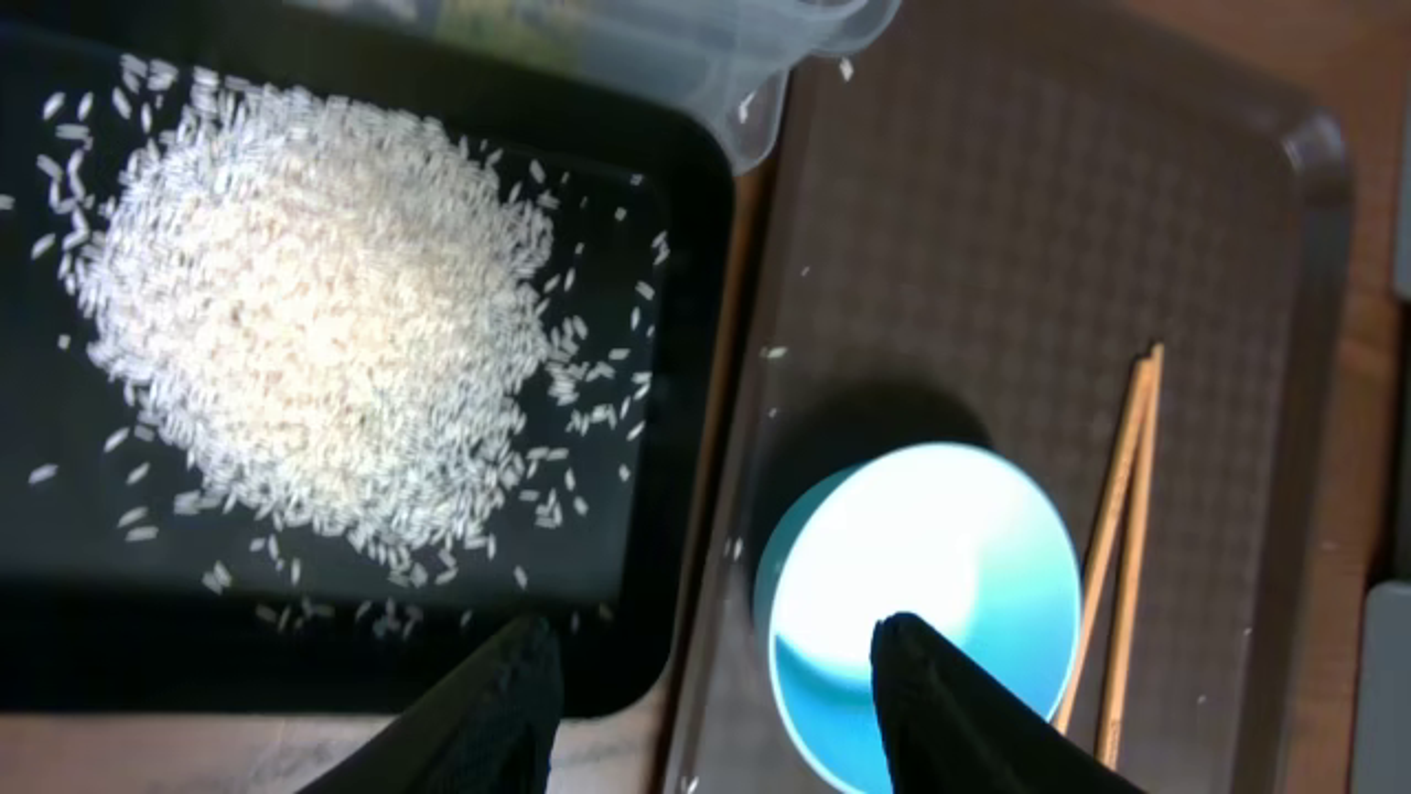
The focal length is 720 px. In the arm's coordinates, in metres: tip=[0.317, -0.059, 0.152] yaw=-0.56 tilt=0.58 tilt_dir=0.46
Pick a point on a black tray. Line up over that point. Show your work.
Black tray: at (124, 638)
Going straight down, the gripper lands at: (557, 509)
Error right in the picture ≈ -0.125 m
Error up in the picture ≈ -0.035 m
Picture right, in the arm's axes = (cos(yaw), sin(yaw)) = (cos(-0.56), sin(-0.56)) = (0.847, -0.531)
Picture up, in the arm's axes = (-sin(yaw), cos(yaw)) = (0.531, 0.847)
Move = error right × picture right + error up × picture up = -0.125 × (0.847, -0.531) + (-0.035) × (0.531, 0.847) = (-0.124, 0.037) m
New position = tip + move = (0.317, -0.059) + (-0.124, 0.037) = (0.193, -0.022) m
Length of the move = √((-0.124)² + 0.037²) = 0.129 m
Lined up already (within 0.02 m)? 0.129 ≥ 0.02, so no
